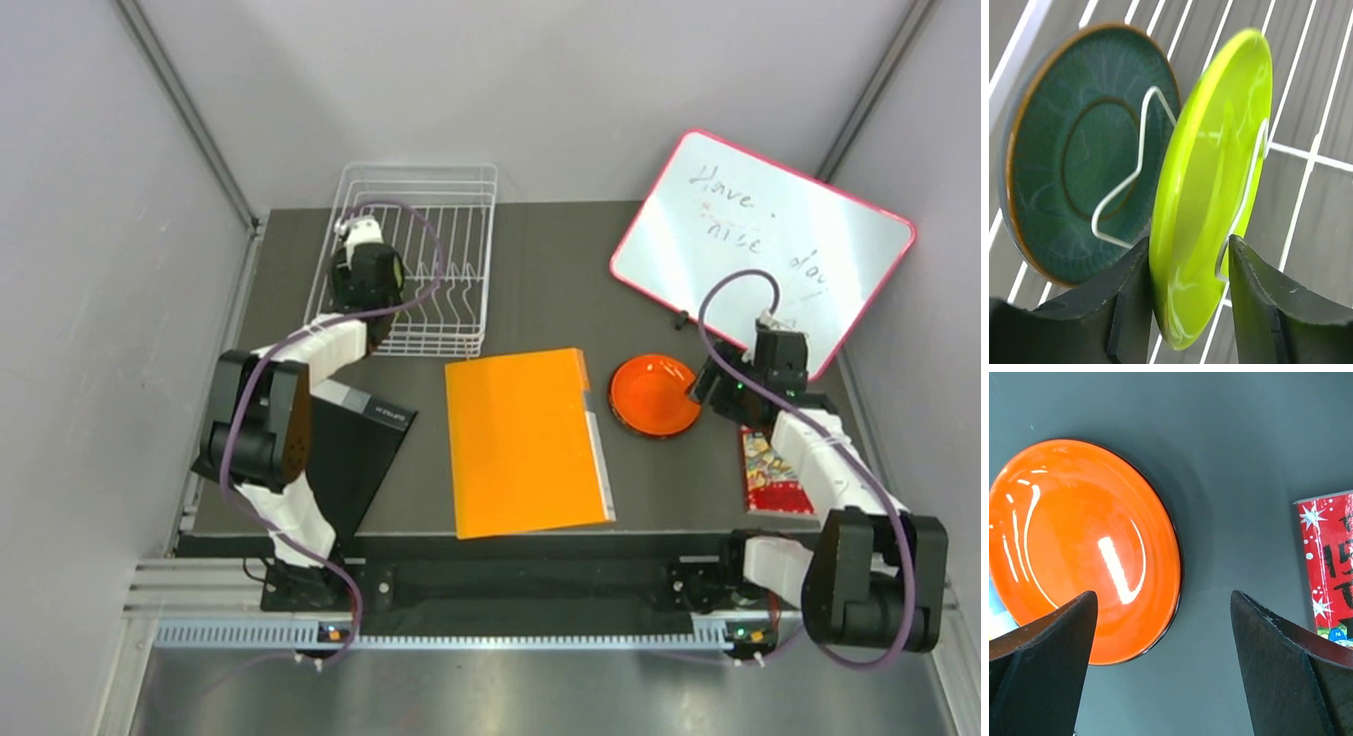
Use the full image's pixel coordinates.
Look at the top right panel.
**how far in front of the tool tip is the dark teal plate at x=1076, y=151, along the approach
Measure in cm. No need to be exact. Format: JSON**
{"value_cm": 3}

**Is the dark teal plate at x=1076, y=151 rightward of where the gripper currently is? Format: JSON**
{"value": false}

